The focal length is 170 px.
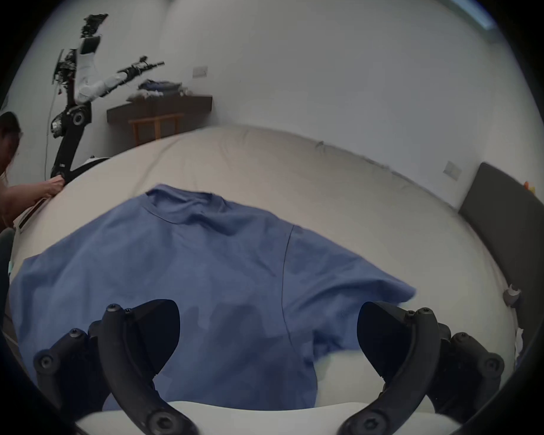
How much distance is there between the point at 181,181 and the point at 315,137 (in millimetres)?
1012

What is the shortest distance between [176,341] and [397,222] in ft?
1.686

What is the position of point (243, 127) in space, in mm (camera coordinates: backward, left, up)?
(-1044, 193, 619)

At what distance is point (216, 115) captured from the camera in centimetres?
121.2

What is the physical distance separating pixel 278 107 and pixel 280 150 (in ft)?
2.039

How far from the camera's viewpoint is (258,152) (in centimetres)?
59.7

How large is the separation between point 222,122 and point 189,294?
1.430 meters

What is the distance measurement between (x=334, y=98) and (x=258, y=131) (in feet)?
1.824

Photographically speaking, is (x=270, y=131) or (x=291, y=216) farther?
(x=270, y=131)

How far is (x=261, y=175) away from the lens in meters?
0.426

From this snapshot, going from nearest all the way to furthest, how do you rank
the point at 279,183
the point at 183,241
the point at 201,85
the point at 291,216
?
the point at 183,241 → the point at 291,216 → the point at 279,183 → the point at 201,85

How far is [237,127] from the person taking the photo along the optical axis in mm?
1020

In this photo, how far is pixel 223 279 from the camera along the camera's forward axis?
0.172 metres

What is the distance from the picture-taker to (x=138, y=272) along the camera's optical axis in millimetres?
150

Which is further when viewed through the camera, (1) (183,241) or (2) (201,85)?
(2) (201,85)

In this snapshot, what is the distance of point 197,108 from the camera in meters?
1.059

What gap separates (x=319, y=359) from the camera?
0.388 feet

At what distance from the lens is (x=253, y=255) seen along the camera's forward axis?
0.204 metres

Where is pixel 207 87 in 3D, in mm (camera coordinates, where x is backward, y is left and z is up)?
(-1085, 539, 1114)

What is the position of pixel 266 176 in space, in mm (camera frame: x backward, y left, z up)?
(-432, 15, 108)

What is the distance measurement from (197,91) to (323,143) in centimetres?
118.9

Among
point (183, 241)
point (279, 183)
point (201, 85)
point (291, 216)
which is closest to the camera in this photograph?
point (183, 241)

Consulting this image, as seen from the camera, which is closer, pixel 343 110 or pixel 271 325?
pixel 271 325
